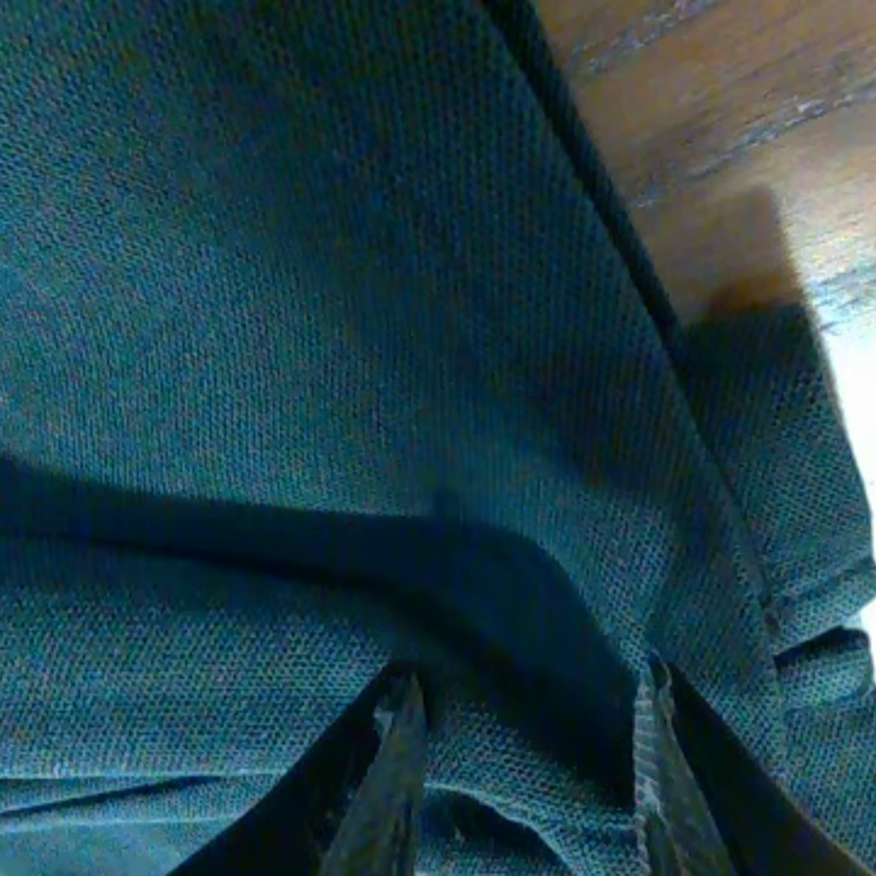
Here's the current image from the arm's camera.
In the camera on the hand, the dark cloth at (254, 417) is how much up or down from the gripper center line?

About 3.1cm up.

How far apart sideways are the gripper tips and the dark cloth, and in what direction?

It comes to 3.5cm left.

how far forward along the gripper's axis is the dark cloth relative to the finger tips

Still 2.0cm.

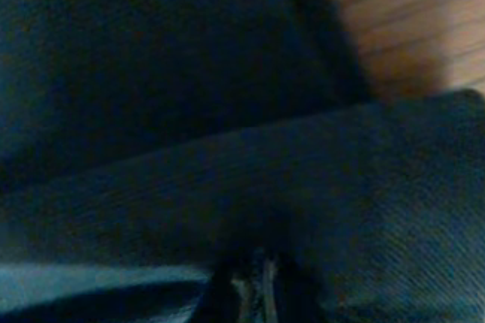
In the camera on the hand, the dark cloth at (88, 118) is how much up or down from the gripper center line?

About 3.3cm up.

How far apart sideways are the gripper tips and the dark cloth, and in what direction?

It comes to 3.0cm left.

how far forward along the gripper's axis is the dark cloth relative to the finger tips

Still 0.6cm.

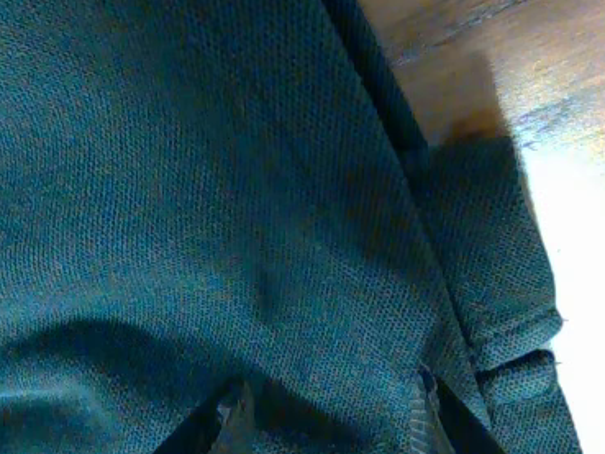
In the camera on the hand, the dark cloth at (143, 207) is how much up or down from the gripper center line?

About 3.4cm up.

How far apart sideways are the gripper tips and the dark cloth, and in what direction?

It comes to 3.4cm left.

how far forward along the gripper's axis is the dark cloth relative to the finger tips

Still 1.5cm.

